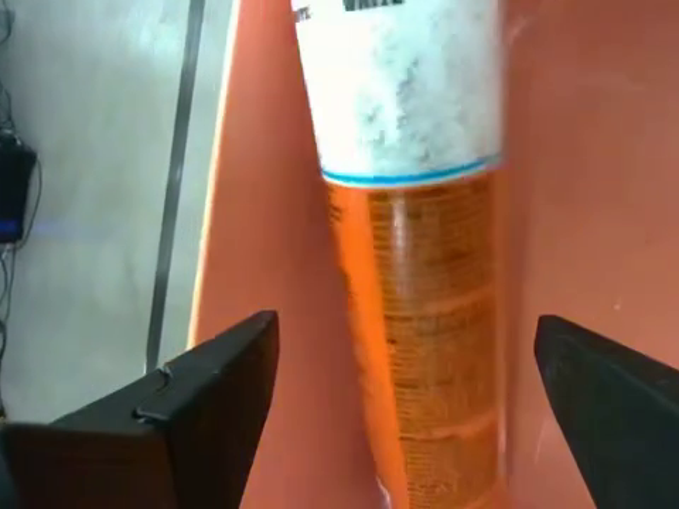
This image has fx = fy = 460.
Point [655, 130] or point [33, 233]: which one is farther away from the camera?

point [33, 233]

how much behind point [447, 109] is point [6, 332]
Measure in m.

2.123

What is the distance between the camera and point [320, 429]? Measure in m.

0.152

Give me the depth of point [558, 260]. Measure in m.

0.175

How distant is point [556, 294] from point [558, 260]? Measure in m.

0.014

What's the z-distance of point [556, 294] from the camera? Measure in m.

0.176

